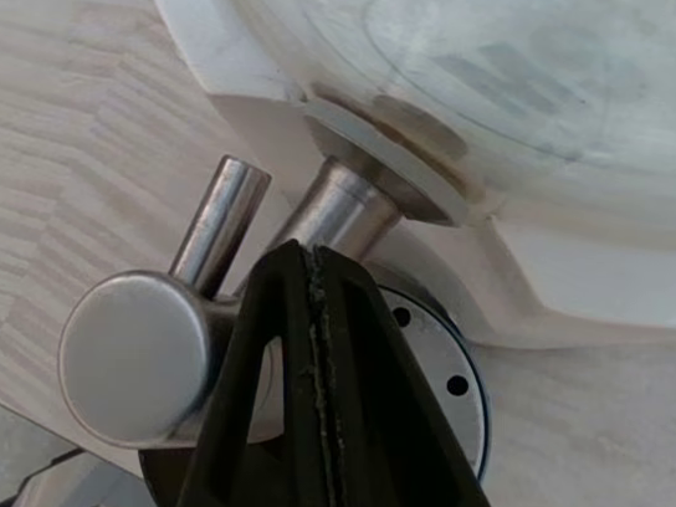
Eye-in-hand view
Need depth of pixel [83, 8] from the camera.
40.2cm
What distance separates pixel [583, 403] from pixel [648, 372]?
2.9cm
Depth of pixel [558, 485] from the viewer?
35.4cm
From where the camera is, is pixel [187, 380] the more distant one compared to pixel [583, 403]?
nope
